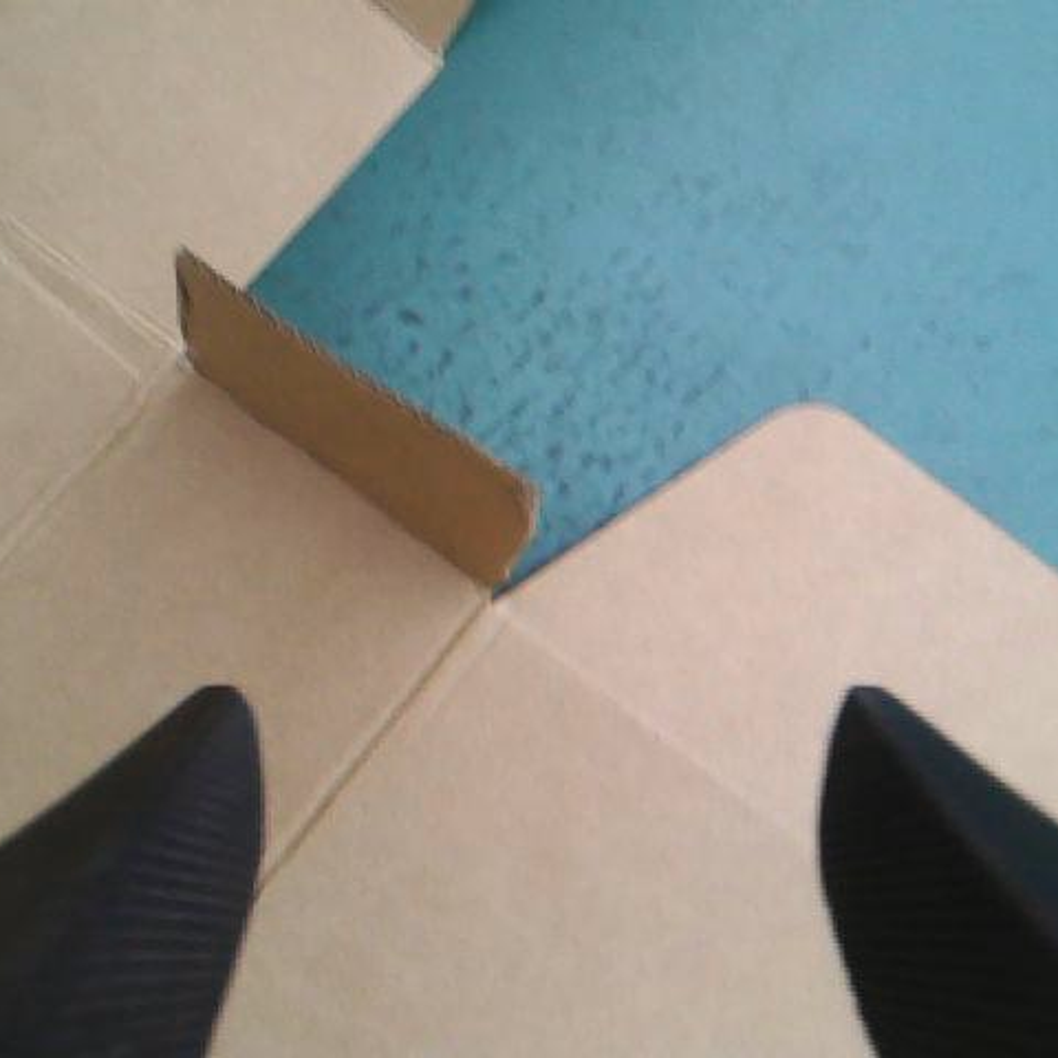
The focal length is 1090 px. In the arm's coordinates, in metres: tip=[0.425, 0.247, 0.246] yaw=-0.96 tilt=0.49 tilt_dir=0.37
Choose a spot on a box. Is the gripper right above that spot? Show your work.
Box: pixel (545, 787)
Spot straight below the gripper: (451, 668)
Offset right in the picture ≈ 0.025 m
Offset up in the picture ≈ -0.030 m
Picture right, in the arm's axes = (cos(yaw), sin(yaw)) = (cos(-0.96), sin(-0.96)) = (0.574, -0.819)
Picture up, in the arm's axes = (-sin(yaw), cos(yaw)) = (0.819, 0.574)
Move = offset right * picture right + offset up * picture up = 0.025 * (0.574, -0.819) + (-0.030) * (0.819, 0.574) = (-0.010, -0.038) m
Target = tip + move = (0.425, 0.247) + (-0.010, -0.038) = (0.415, 0.209) m
Distance to move = sqrt((-0.010)^2 + (-0.038)^2) = 0.039 m
Lined up (within 0.02 m)? 0.039 >= 0.02, so no
